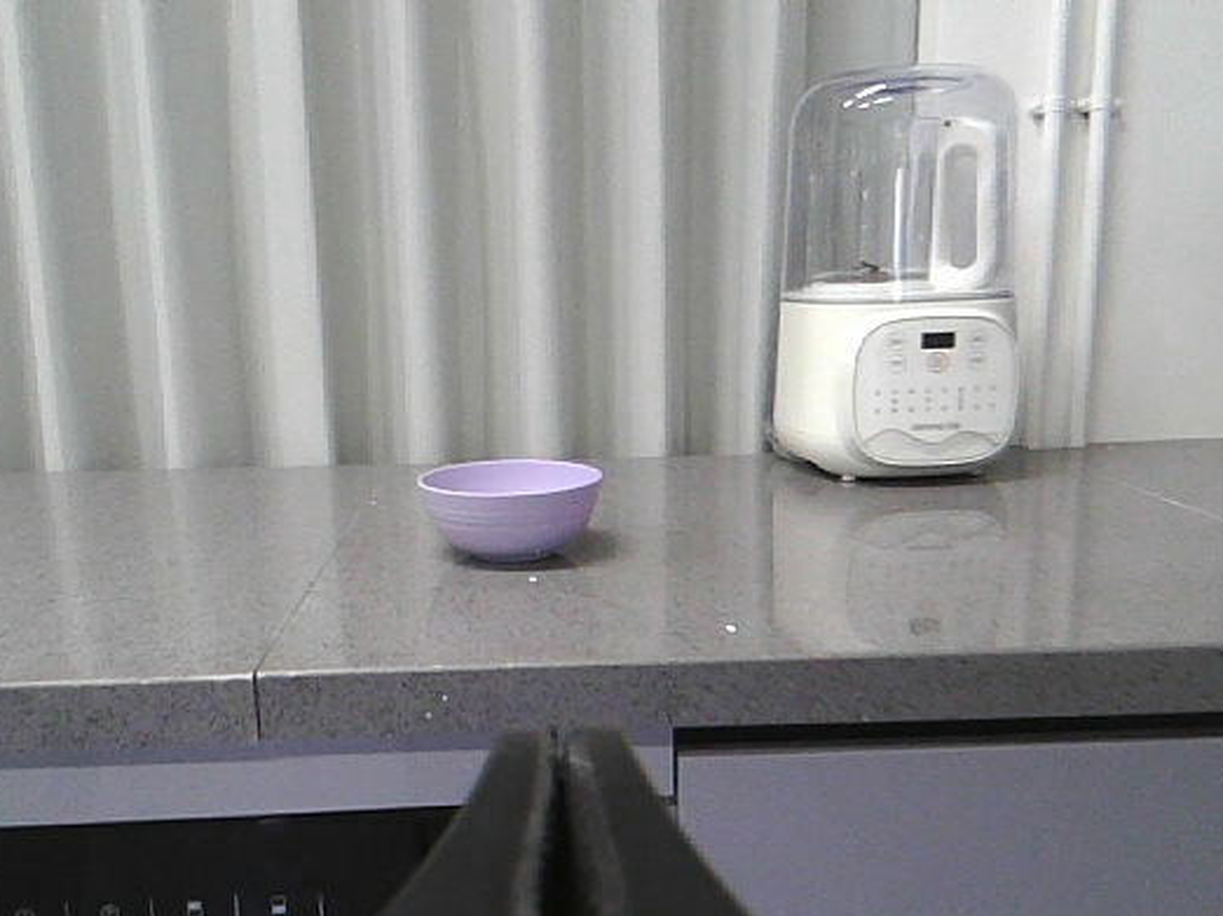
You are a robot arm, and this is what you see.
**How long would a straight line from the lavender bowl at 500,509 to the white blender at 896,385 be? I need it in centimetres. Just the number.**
42.8

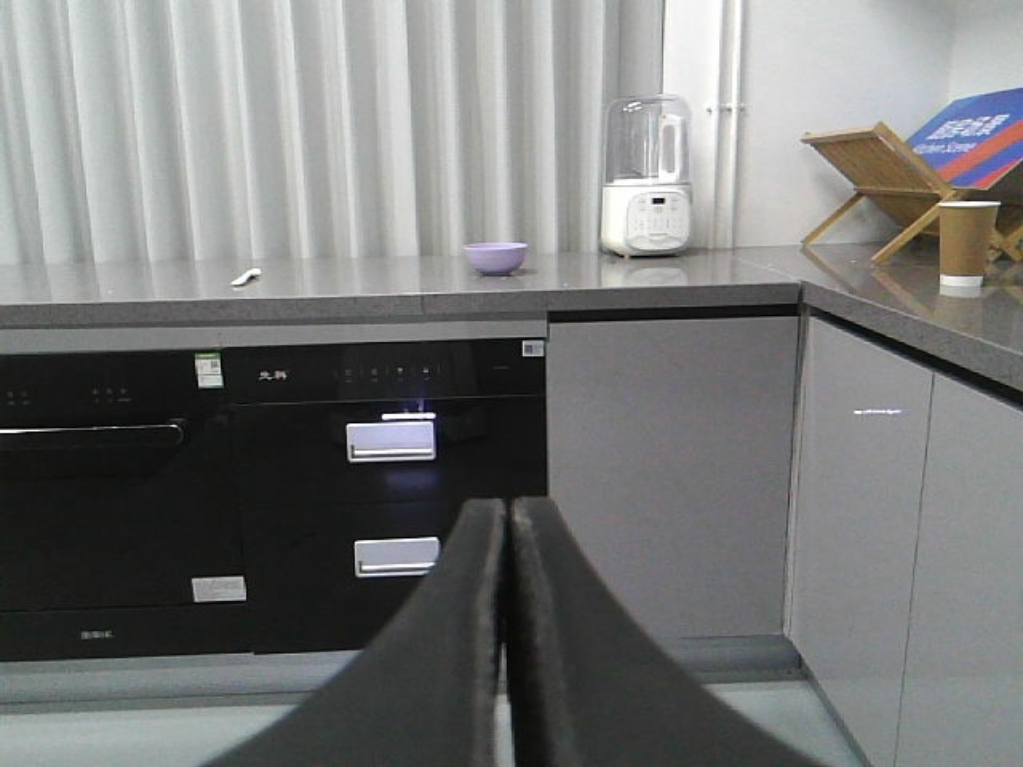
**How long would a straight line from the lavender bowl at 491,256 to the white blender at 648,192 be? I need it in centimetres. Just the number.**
43.4

